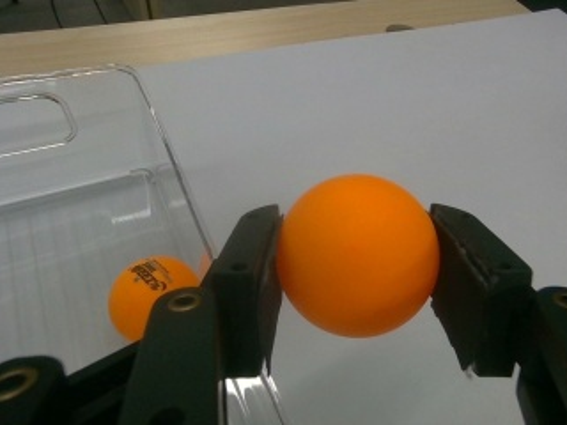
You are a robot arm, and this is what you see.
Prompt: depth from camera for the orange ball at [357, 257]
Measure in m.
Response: Its depth is about 0.07 metres.

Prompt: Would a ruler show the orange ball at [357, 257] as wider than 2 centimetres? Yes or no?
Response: yes

